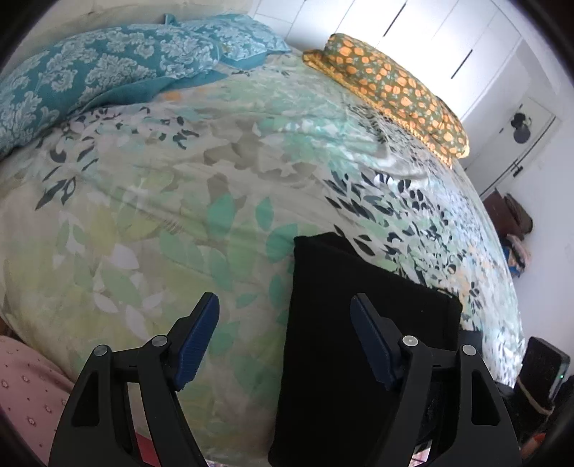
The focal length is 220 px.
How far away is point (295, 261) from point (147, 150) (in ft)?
0.847

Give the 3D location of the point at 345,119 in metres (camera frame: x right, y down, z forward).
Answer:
(0.189, -0.364, 0.598)

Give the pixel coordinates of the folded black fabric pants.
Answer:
(351, 323)

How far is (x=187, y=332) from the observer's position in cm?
7.8

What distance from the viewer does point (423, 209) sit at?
1.589 ft

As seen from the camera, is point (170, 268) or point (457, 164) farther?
point (457, 164)

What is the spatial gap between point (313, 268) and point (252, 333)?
0.298ft

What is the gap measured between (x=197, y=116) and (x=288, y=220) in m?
0.266

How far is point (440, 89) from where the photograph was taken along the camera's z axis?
4.510 ft

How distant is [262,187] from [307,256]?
0.124m

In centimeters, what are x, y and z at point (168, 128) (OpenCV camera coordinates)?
(-19.3, -18.2, 30.1)

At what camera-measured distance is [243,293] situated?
208mm

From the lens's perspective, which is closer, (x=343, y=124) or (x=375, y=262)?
(x=375, y=262)

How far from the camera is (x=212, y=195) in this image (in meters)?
0.260

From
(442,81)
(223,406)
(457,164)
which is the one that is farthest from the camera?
(442,81)

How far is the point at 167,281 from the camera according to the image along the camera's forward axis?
0.184 m

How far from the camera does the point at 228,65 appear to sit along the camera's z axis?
54.1cm

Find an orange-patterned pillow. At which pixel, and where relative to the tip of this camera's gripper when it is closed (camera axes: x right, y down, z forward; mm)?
[390, 86], offset (492, -733, 630)

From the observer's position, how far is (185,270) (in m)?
0.198
